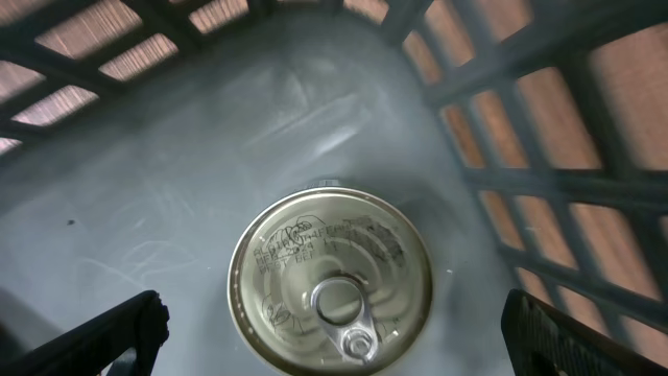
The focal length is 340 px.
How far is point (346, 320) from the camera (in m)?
0.123
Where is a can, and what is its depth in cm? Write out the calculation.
Pixel: (330, 287)
Opposite edges: (229, 277), (431, 277)
Size in the image = 431 − 229 = 202 px
Real size ≈ 7.3 cm
Distance from the camera = focal length × real size / size in the image = 340 × 7.3 / 202 = 12.3 cm
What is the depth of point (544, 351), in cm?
7.8
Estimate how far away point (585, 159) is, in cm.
7.4
